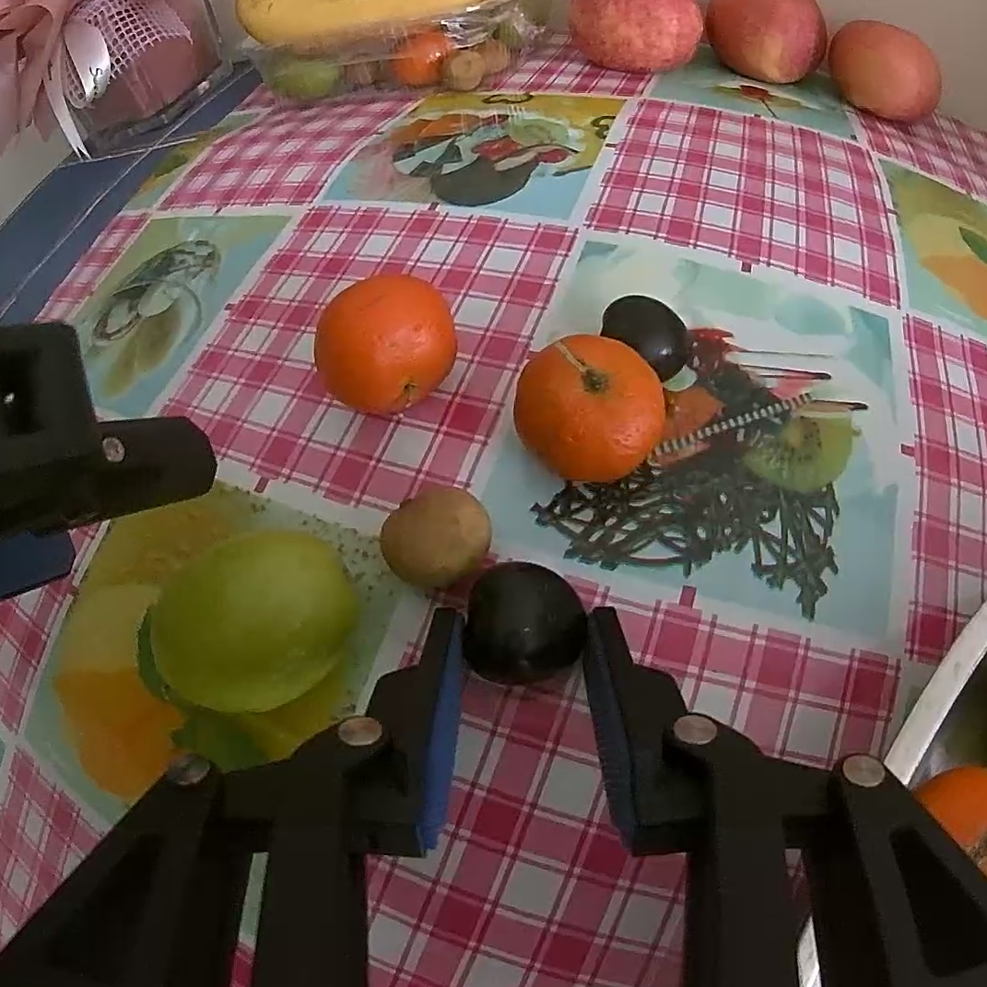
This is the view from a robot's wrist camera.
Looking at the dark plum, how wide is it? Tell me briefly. I'd put it at 2.6 cm.
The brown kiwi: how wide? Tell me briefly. Somewhere near 2.6 cm.
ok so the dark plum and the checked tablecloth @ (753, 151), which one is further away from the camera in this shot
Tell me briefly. Farther: the checked tablecloth
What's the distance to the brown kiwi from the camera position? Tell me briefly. 12.5 cm or so.
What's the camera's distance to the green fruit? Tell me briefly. It's roughly 10.5 cm from the lens.
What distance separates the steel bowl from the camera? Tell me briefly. Maybe 8.6 cm.
